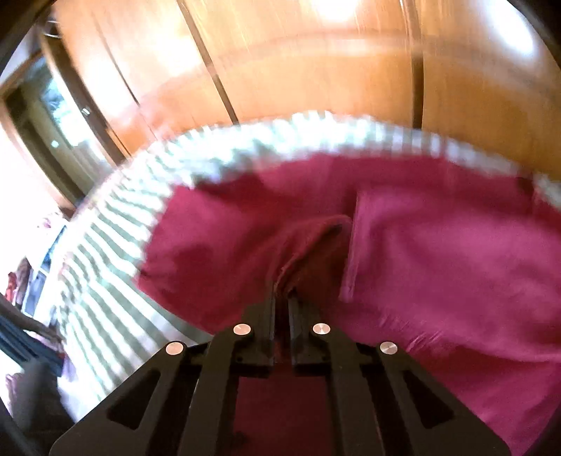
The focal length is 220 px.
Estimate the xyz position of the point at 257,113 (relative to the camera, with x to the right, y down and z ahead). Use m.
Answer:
(-0.049, -0.266, 0.417)

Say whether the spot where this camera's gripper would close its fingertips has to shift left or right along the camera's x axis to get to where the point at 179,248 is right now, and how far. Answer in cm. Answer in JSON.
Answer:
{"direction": "left", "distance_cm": 10.4}

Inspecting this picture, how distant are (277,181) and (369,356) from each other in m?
0.189

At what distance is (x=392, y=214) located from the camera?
16.0 cm

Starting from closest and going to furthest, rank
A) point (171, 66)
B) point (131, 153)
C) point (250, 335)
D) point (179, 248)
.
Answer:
1. point (250, 335)
2. point (179, 248)
3. point (171, 66)
4. point (131, 153)

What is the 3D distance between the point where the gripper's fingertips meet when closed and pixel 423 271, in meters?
0.104

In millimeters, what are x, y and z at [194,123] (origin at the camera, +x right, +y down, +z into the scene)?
(-236, -311, 511)

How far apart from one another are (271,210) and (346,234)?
0.081 metres

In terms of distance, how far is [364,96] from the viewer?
11.43 inches

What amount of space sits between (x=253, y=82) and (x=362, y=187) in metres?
0.339

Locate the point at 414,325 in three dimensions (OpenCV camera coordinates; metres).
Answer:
(0.089, 0.060, 0.114)

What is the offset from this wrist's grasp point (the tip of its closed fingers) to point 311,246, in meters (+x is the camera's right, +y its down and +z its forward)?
(0.020, -0.029, 0.016)

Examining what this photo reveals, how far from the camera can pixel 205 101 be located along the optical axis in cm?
43.7

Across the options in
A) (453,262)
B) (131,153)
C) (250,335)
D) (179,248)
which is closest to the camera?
(250,335)

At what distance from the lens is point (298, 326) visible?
8.4 centimetres

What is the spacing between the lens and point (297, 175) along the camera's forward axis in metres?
0.216

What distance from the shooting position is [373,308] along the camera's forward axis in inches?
5.14

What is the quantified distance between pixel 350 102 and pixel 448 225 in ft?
0.918

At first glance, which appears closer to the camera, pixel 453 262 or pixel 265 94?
pixel 453 262

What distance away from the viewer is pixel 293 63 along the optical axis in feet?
0.953

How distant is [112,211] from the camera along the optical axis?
0.362 metres

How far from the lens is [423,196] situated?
0.529 ft

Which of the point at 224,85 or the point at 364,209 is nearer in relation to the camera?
the point at 364,209

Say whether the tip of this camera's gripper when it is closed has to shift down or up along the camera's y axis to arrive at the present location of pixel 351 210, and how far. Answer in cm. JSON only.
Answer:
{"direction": "up", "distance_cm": 5.7}

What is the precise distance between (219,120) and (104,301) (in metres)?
0.467

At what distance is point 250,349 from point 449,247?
6.38 inches

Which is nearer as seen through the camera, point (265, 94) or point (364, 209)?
point (364, 209)
